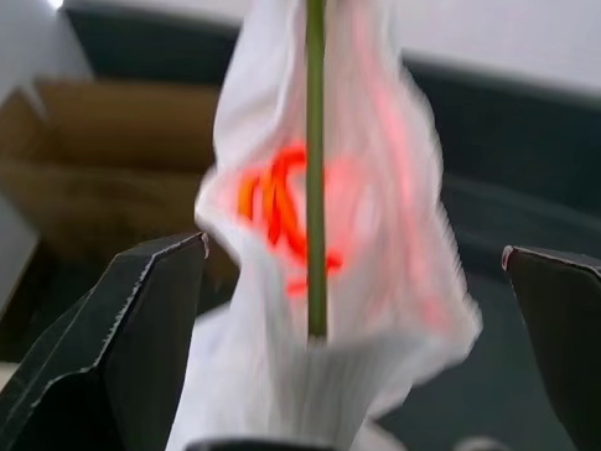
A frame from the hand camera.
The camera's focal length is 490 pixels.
Depth estimate for the spot at pixel (123, 295), please. No need to be exact. Tell me briefly.

7 cm or so.

Distance of the spot at pixel (130, 283) from the lens? No need to be exact. Tell me briefly.

Roughly 7 cm from the viewpoint.

Checking: how far is the spot at pixel (564, 280) from my camera right now? No need to be exact. Tell me briefly.

It's roughly 8 cm from the lens.

For this image, determine the depth of the spot at pixel (187, 281). No need to be exact. Tell me briefly.

I'd estimate 9 cm.

Is it the spot at pixel (550, 269) or the spot at pixel (63, 219) that's farther from the camera? Tell me briefly.

The more distant is the spot at pixel (63, 219).

need distance the spot at pixel (187, 281) to the spot at pixel (550, 269)
No need to be exact. Tell me briefly.

Estimated: 7 cm.

Let me know the depth of the spot at pixel (587, 263). No need to be exact. Tell me briefly.

About 8 cm.

